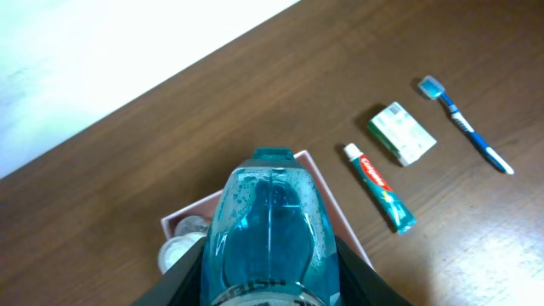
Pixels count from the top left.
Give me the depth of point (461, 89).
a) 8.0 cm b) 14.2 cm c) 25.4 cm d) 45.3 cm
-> d) 45.3 cm
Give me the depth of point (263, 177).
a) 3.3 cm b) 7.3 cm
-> b) 7.3 cm
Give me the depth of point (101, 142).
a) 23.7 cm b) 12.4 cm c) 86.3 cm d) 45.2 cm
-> d) 45.2 cm
